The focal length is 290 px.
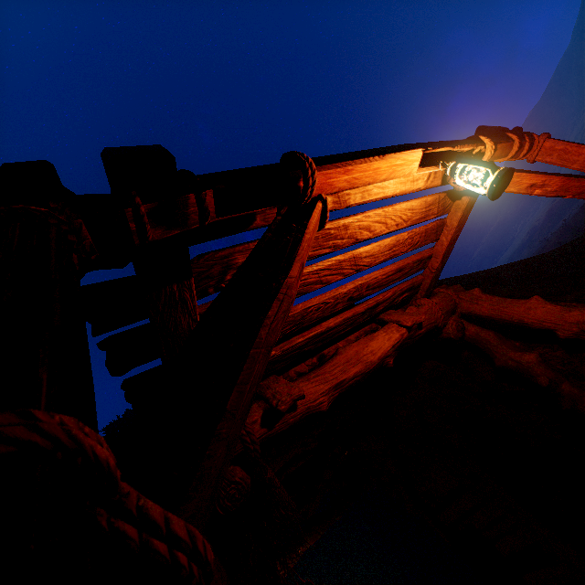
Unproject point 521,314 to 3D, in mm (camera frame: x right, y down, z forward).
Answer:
(3078, 301, 3932)

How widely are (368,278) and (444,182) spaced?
136 centimetres

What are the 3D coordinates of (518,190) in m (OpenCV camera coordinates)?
(2.25, -1.01, 2.91)

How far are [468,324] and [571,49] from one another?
4185 inches

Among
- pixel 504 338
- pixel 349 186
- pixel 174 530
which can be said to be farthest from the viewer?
pixel 504 338

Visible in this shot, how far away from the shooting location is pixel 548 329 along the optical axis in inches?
147

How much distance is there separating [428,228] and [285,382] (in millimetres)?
2584

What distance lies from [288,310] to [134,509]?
780 mm

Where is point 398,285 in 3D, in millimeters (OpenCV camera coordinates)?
(1533, -99, 4211)

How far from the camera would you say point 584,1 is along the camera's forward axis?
60.7m

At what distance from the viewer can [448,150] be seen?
239cm

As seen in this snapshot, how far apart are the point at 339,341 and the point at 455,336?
1.84 metres

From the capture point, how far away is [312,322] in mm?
3182

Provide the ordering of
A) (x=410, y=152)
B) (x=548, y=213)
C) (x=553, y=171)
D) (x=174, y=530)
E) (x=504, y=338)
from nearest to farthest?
1. (x=174, y=530)
2. (x=410, y=152)
3. (x=504, y=338)
4. (x=548, y=213)
5. (x=553, y=171)

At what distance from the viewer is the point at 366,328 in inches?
168

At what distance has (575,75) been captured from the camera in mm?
69000

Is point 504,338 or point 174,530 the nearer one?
point 174,530

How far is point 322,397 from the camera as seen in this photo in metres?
3.10

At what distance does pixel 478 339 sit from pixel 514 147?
108 inches

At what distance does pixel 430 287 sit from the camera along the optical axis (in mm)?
4578

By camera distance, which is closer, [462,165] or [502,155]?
[462,165]

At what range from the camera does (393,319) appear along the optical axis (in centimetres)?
403

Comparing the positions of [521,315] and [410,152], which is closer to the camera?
[410,152]
